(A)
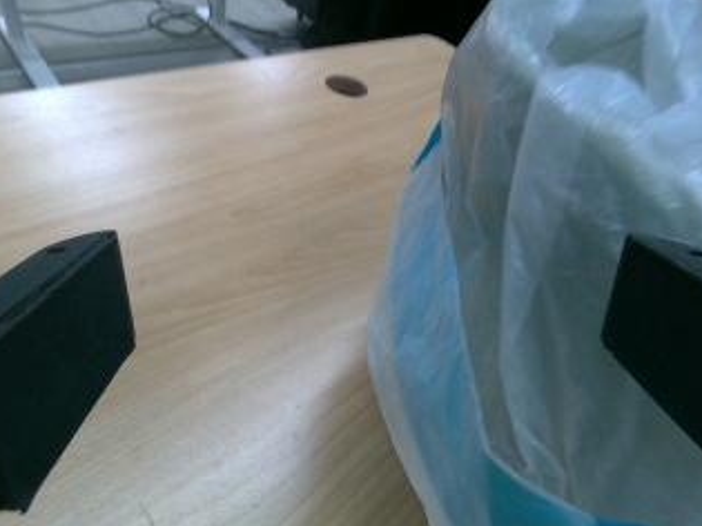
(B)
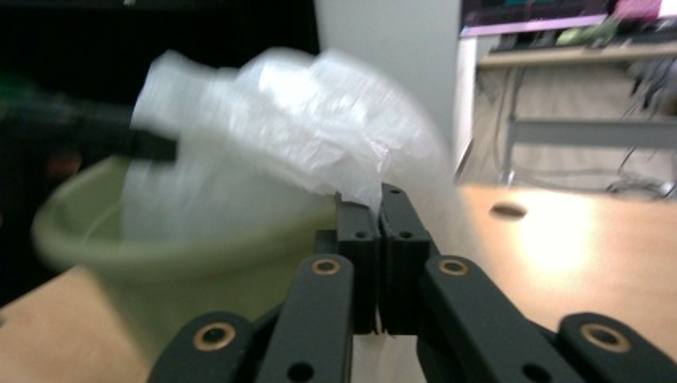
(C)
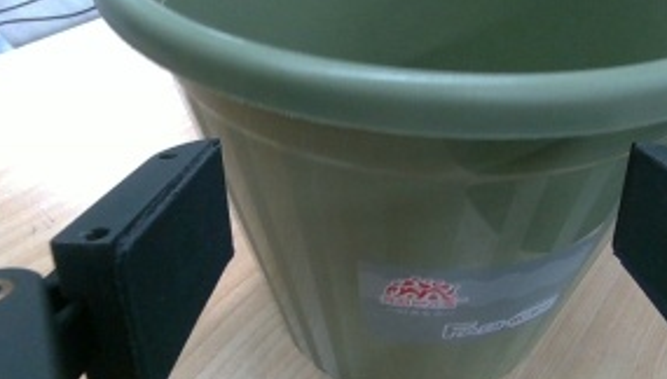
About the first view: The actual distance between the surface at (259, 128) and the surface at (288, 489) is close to 31.7 centimetres.
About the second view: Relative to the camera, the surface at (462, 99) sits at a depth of 198.5 centimetres.
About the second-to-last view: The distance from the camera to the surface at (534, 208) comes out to 52.1 centimetres.
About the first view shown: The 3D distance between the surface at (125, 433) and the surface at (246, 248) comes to 14.3 centimetres.
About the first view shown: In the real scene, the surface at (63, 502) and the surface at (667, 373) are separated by 23.2 centimetres, point to point.
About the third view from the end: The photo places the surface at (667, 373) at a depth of 7.7 centimetres.
